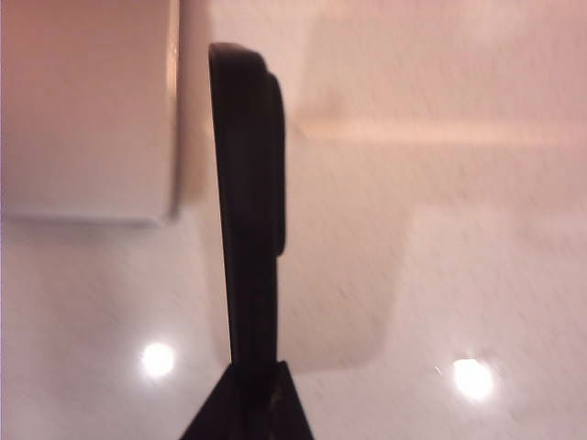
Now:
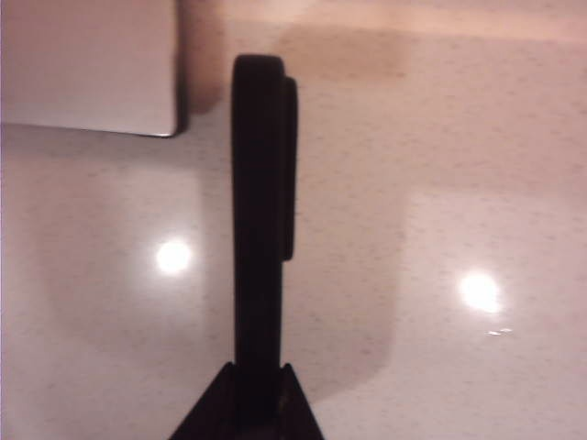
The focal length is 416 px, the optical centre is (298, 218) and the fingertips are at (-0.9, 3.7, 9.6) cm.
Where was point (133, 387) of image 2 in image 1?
out of view
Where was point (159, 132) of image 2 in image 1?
[155, 213]
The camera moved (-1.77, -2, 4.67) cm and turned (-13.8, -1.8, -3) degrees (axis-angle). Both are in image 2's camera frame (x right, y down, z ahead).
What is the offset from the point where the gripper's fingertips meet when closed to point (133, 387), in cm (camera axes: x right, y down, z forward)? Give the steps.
Same point in image 1: out of view, so can't triangulate
Depth by eye ~ 20.0 cm
Right of the camera = (x - centre x) * depth / focal length = (133 - 298) * 20.0 / 416 = -7.9 cm
Down from the camera = (y - centre y) * depth / focal length = (387 - 218) * 20.0 / 416 = 8.1 cm
From the fingertips = (right, down, depth) - fingertips = (-7.9, 8.1, 20.0) - (-0.9, 3.7, 9.6) = (-7.0, 4.4, 10.4) cm
Is that point where the fingertips would close? no
